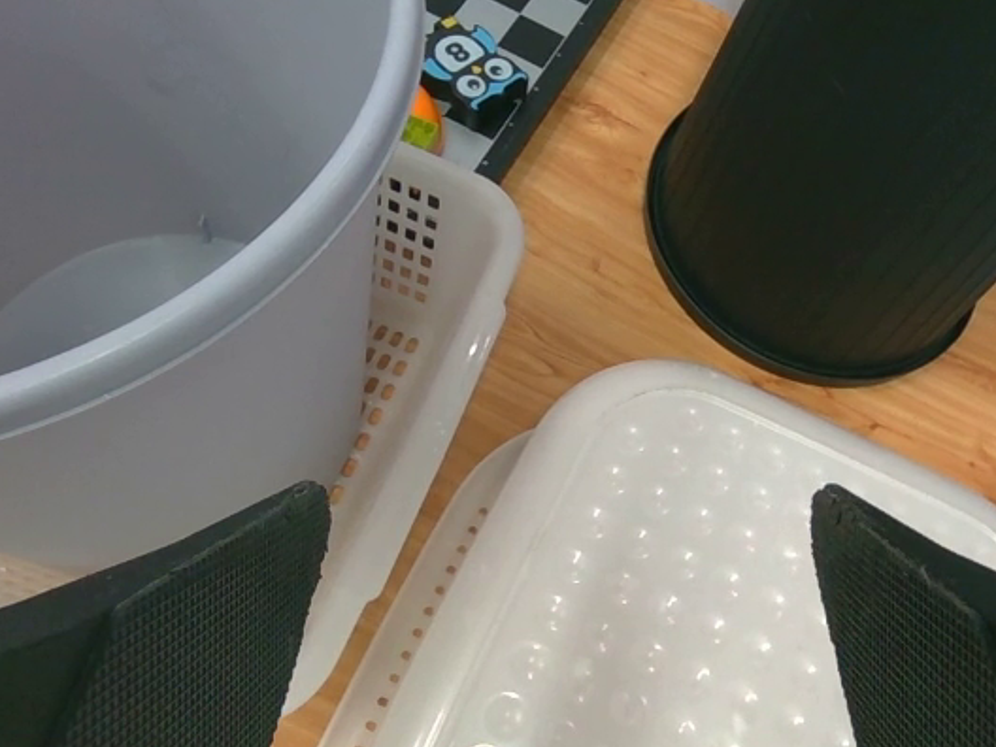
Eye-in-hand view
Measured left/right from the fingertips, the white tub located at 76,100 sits 22.7 cm to the left.
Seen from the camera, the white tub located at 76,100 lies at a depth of 35.5 cm.
